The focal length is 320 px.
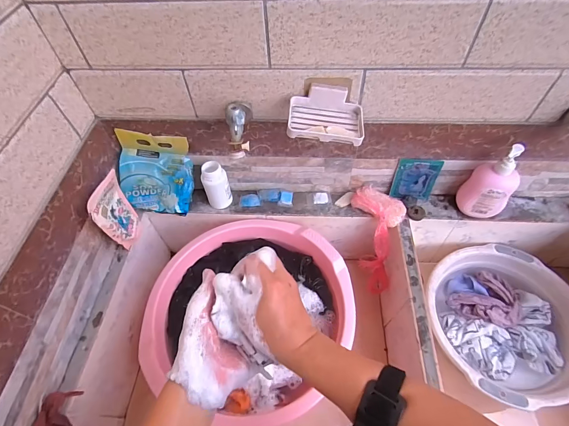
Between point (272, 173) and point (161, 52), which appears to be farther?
point (272, 173)

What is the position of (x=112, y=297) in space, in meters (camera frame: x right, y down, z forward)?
(-0.353, 0.174, 0.653)

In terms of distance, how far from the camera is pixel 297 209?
0.745 metres

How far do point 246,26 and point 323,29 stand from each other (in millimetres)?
114

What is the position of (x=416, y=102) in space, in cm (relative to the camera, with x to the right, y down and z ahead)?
(23.2, -19.4, 55.8)

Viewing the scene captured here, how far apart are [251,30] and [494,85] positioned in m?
0.403

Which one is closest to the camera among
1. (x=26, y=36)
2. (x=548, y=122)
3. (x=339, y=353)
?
(x=339, y=353)

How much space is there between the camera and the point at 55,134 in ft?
1.743

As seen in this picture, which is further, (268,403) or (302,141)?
(302,141)

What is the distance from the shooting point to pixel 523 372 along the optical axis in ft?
2.106

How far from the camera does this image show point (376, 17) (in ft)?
1.480

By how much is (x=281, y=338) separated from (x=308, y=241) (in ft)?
1.242

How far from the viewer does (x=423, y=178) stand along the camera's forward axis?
70.2cm

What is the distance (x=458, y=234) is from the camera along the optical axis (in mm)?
761

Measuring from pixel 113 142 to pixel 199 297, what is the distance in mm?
481

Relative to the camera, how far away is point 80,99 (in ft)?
1.909

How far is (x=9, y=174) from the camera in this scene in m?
0.450

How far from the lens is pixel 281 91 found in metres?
0.556

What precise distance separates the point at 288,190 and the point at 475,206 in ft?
1.344

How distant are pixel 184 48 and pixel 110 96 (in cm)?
19.2

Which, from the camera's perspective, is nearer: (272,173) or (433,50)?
(433,50)

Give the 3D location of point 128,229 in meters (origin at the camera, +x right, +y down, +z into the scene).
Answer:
(-0.338, 0.035, 0.690)

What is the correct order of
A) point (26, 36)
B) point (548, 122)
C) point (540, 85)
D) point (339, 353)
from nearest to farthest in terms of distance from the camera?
1. point (339, 353)
2. point (26, 36)
3. point (540, 85)
4. point (548, 122)
